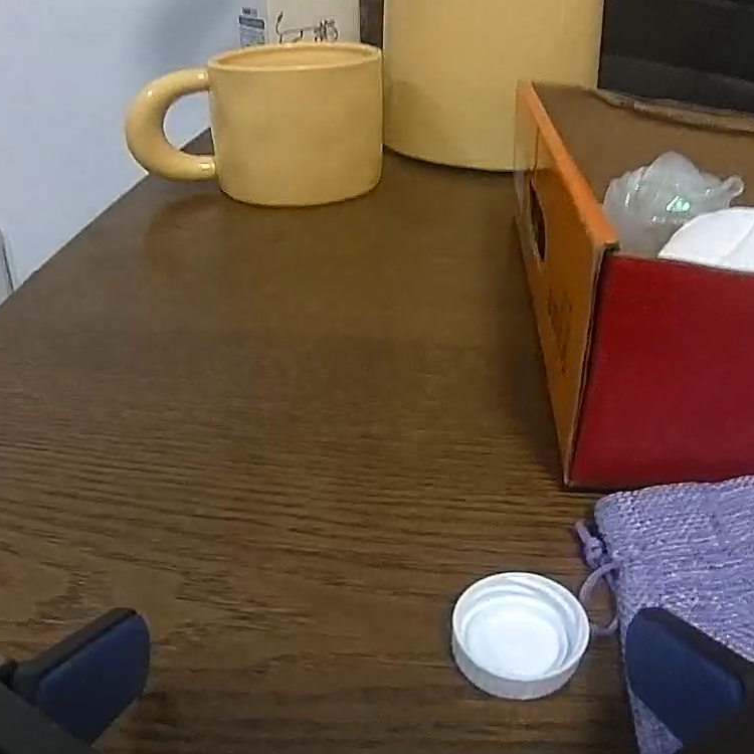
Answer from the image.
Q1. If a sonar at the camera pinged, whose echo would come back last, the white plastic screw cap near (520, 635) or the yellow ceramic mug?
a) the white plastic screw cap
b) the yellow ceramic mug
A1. b)

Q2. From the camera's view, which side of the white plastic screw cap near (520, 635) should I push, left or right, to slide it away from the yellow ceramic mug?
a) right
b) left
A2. b)

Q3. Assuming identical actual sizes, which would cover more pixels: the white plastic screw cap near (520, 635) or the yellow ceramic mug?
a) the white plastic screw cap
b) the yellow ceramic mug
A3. a)

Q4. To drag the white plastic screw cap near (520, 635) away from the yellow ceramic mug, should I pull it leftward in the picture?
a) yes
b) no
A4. b)

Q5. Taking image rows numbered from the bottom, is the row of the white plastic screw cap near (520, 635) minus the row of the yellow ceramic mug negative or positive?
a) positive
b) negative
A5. b)

